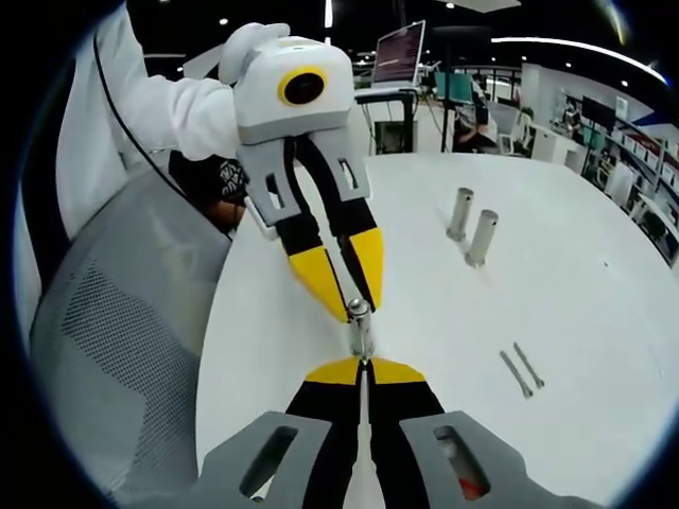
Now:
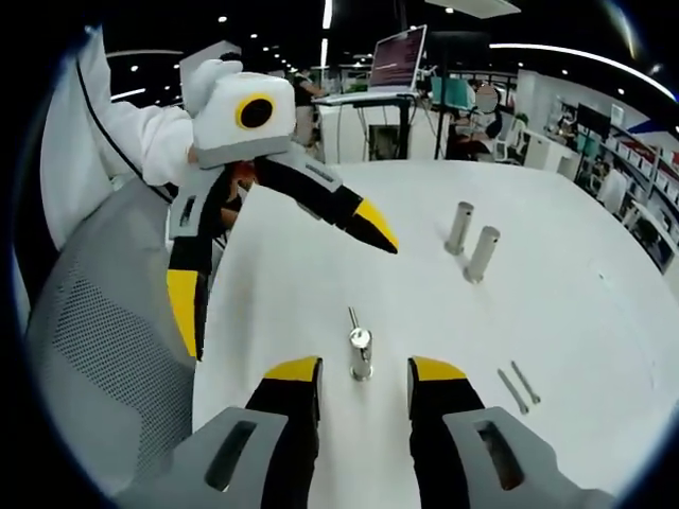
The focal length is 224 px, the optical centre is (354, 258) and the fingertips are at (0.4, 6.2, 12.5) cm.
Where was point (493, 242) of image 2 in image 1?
[492, 225]
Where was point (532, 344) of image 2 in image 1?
[533, 327]
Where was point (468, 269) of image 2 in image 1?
[469, 254]
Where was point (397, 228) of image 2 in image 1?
[400, 216]
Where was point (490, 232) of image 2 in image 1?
[489, 215]
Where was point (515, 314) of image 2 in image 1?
[516, 297]
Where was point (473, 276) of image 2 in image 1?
[475, 260]
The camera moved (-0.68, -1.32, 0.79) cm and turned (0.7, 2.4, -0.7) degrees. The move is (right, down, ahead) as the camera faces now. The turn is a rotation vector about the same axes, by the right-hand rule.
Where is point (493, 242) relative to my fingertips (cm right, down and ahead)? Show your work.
In image 1: (492, 225)
Lens distortion: noticeable, but triangulation still works here
With the camera's turn undone = (492, 225) rotated by (-0.7, -2.4, 0.7) degrees = (480, 230)
Disparity in x = 480 - 493 = -13 px
Pixels from centre = 480 - 354 = 126 px
Depth = (focal length * move right - pixels from centre * move ahead) / disparity = (224 * (-0.68) - 126 * 0.79) / (-13) = (-152.32 - 99.54) / (-13) = -251.86 / (-13) = 19.4 cm
Right of the camera: about 14.0 cm
Down from the camera: about -1.6 cm
From the fingertips = (right, down, depth) - fingertips = (14.0, -1.6, 19.4) - (0.4, 6.2, 12.5) = (13.6, -7.8, 6.9) cm
Would the fingertips close on that exact spot? no
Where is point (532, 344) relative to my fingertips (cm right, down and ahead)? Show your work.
In image 1: (533, 327)
Lens distortion: too large to triangulate
Depth by eye: about 16.2 cm
Right of the camera: about 18.0 cm
Down from the camera: about 8.7 cm
From the fingertips = (right, down, depth) - fingertips = (18.0, 8.7, 16.2) - (0.4, 6.2, 12.5) = (17.6, 2.5, 3.7) cm
Would the fingertips close on that exact spot? no
